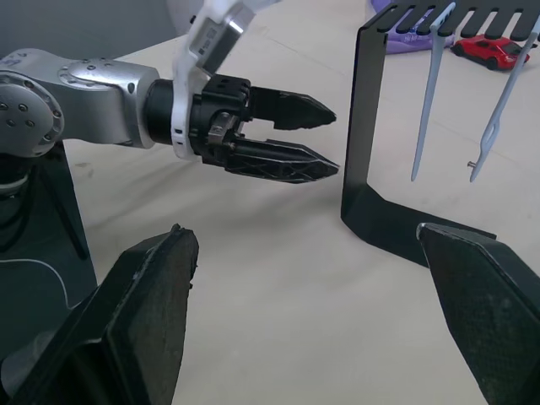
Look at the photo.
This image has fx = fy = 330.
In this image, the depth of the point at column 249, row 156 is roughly 23 centimetres.
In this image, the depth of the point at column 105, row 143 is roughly 25 centimetres.
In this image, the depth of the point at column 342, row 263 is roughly 26 centimetres.
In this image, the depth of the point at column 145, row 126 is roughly 25 centimetres.
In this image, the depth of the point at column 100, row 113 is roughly 23 centimetres.
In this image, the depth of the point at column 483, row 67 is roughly 46 centimetres.
